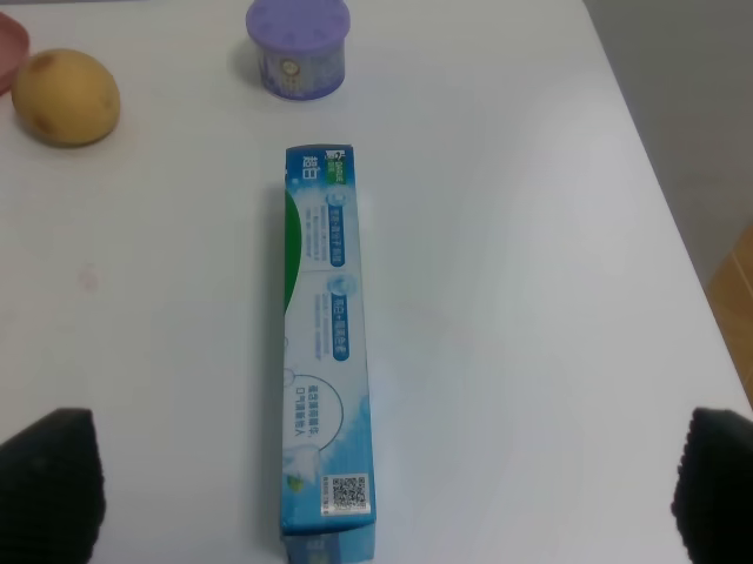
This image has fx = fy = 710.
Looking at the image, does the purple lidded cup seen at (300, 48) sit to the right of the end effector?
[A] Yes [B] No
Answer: B
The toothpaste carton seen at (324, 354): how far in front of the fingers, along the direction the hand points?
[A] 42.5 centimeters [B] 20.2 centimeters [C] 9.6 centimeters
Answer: B
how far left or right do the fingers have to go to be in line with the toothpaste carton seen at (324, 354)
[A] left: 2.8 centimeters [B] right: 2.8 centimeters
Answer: A
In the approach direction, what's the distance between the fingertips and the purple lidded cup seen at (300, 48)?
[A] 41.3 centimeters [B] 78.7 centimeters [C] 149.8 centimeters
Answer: A
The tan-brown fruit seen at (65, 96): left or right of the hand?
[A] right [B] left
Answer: B
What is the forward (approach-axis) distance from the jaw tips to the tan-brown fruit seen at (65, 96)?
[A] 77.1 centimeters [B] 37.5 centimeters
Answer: B
